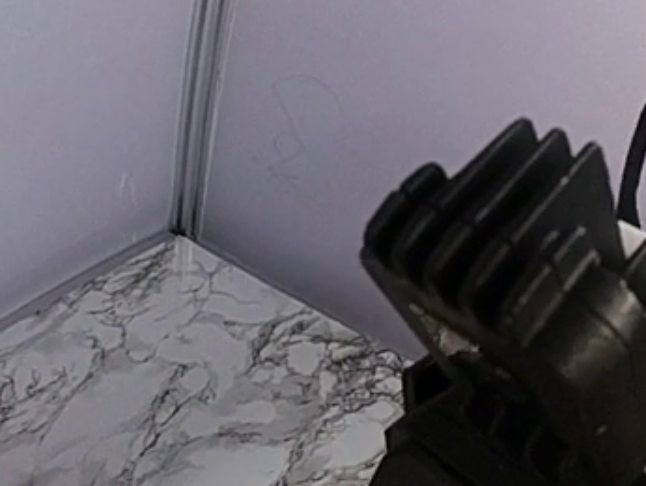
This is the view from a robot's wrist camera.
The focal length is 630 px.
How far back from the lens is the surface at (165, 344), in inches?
About 25.5 in
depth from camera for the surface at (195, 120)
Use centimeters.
About 79.5 cm
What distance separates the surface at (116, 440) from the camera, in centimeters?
About 53.1 cm
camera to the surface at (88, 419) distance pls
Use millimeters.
About 543 mm
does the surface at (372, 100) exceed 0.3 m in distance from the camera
Yes
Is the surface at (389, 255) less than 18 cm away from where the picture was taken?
Yes
